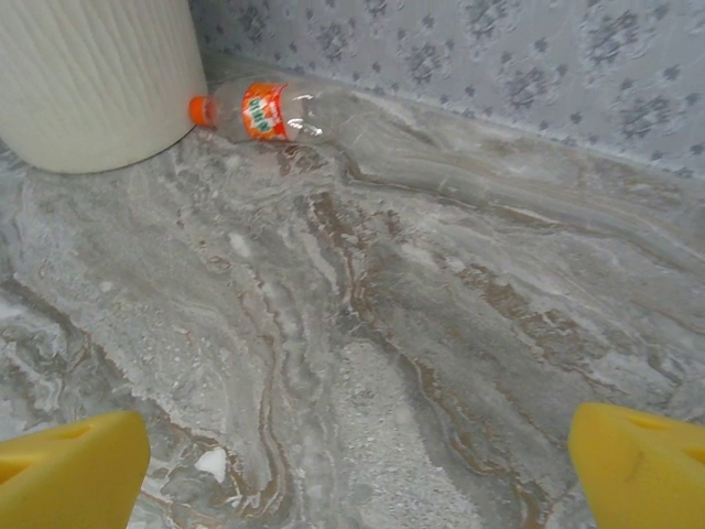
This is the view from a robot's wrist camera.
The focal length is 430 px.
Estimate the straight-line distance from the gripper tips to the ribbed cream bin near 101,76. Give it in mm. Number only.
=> 403
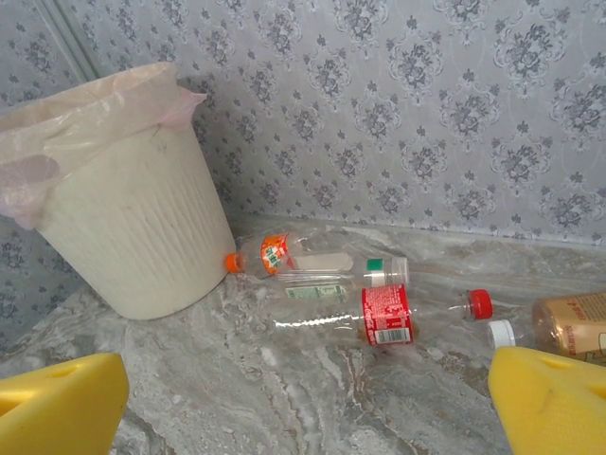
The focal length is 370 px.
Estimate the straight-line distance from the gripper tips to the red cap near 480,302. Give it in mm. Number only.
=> 326
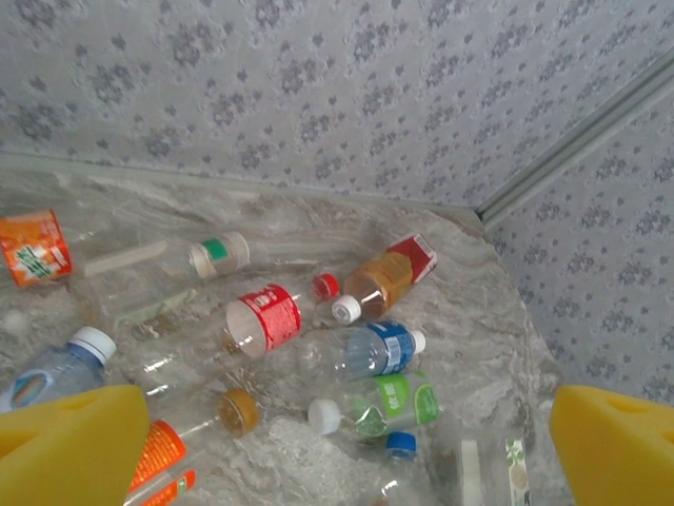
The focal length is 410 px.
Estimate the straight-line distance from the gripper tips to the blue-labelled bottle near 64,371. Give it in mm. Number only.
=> 306
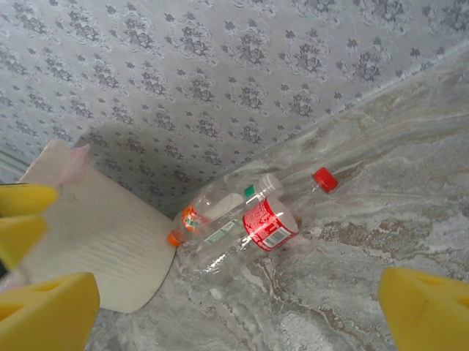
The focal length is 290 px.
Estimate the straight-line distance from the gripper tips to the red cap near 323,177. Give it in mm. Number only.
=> 278
